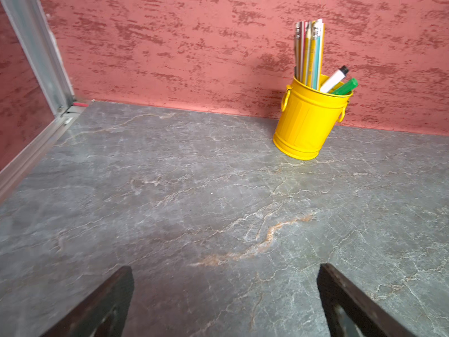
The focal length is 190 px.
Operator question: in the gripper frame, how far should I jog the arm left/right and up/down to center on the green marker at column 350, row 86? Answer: 7.6 inches to the right, then 2.4 inches up
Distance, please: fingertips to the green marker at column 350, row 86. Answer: approximately 12.8 inches
